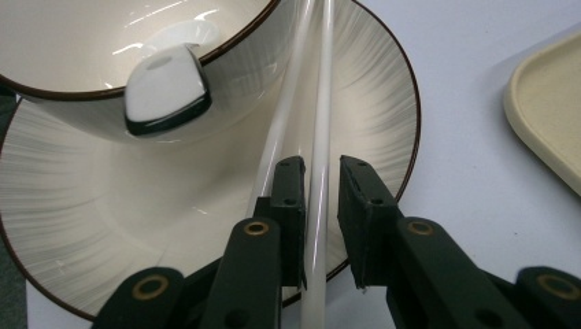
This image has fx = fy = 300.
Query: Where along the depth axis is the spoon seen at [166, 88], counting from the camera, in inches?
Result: 2.4
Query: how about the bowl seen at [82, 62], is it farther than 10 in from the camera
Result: no
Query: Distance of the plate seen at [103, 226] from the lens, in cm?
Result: 13.0
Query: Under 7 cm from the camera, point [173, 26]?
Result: no
